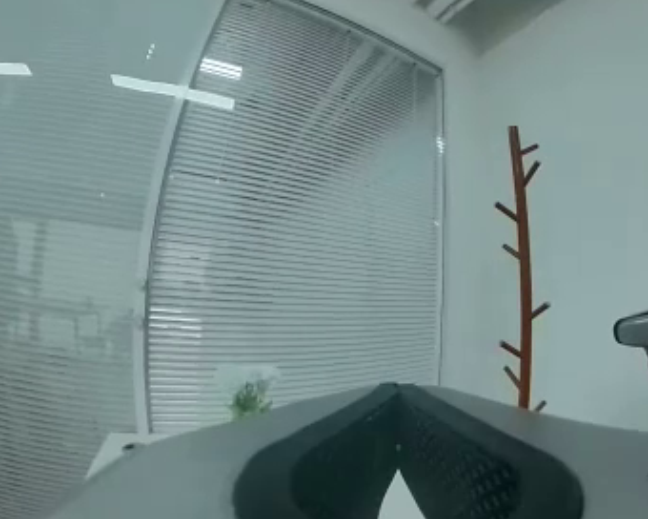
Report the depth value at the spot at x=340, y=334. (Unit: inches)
39.8 in.

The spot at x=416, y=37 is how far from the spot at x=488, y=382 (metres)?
1.748 m.

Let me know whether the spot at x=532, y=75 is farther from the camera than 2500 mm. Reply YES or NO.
NO.

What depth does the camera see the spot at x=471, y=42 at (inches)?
53.7 in.

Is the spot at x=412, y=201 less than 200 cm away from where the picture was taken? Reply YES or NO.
YES.

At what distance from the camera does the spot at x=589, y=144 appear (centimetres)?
76.3 cm.

